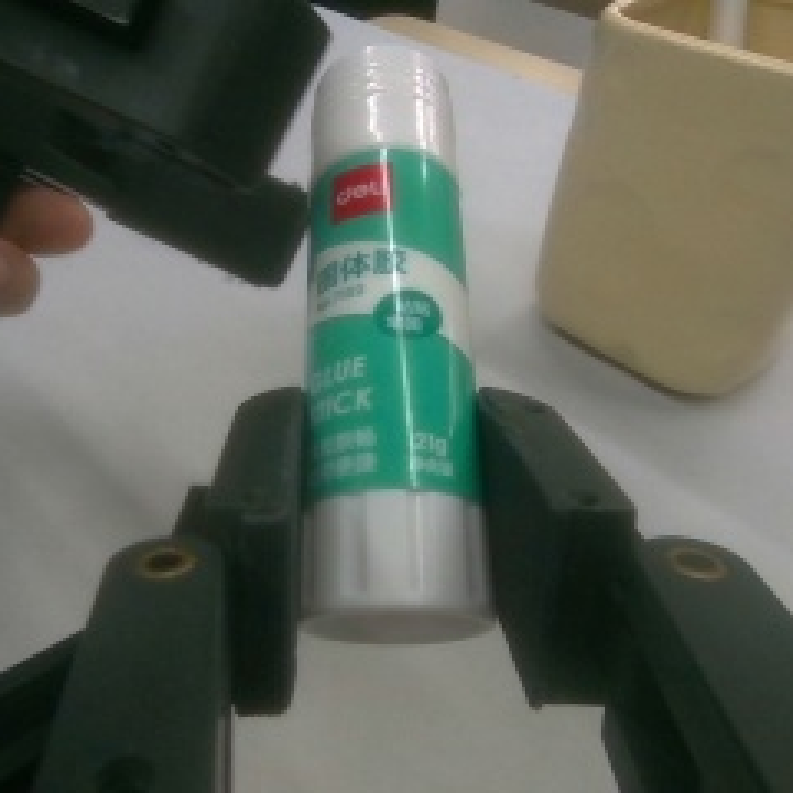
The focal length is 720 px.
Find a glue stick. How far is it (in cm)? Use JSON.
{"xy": [391, 546], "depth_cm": 7.2}
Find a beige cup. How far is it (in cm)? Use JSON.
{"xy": [731, 147], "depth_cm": 19.2}
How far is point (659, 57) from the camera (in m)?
0.195
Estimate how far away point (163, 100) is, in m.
0.084
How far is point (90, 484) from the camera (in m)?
0.223
